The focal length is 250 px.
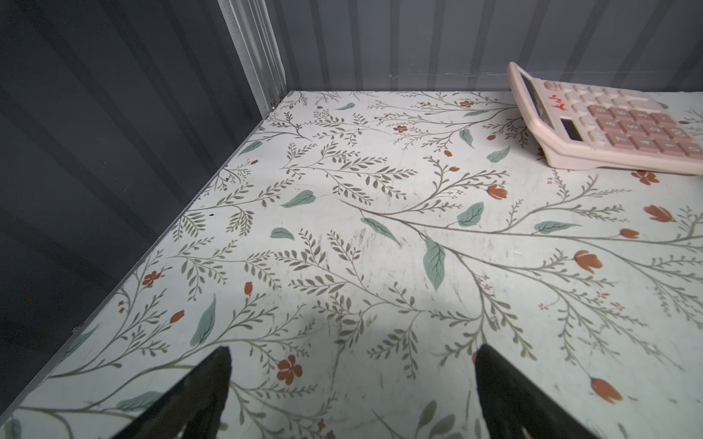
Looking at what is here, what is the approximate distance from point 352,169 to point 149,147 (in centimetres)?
22.4

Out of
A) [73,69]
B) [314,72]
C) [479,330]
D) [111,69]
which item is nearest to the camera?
[479,330]

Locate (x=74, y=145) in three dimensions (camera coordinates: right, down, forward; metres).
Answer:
(-0.239, -0.059, 0.212)

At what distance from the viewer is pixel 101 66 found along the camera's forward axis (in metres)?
0.224

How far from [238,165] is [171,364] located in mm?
190

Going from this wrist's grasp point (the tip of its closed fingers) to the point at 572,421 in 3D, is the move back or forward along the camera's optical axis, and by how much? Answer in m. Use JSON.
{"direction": "back", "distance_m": 0.032}

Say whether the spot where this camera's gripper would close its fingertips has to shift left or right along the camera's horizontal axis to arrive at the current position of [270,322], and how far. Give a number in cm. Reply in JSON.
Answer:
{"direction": "left", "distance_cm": 5.3}

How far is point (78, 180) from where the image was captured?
0.217 meters

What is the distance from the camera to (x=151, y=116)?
268 mm

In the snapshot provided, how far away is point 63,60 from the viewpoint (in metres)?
0.201

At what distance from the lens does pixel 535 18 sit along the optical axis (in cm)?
29.3

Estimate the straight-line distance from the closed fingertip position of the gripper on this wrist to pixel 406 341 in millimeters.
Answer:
65

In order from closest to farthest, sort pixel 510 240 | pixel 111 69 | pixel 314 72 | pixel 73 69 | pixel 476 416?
pixel 476 416
pixel 510 240
pixel 73 69
pixel 111 69
pixel 314 72

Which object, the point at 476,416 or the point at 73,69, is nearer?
the point at 476,416

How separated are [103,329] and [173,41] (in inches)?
11.25

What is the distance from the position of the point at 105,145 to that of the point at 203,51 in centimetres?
16.8

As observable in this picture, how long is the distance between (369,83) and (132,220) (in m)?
0.362

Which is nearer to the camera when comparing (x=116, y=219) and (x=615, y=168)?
(x=615, y=168)

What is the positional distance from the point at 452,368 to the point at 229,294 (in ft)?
0.502

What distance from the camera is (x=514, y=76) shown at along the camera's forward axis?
238mm

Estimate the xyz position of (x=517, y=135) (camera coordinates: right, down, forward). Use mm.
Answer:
(170, -81, 253)

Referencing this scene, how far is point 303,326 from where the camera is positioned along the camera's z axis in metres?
0.160

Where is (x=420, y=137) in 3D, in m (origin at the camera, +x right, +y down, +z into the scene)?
(0.076, -0.085, 0.273)

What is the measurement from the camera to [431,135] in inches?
10.69

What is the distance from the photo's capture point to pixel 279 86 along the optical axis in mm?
430

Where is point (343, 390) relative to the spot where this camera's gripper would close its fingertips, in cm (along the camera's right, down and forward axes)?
(-0.3, 3.7, 4.1)

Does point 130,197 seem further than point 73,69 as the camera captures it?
Yes
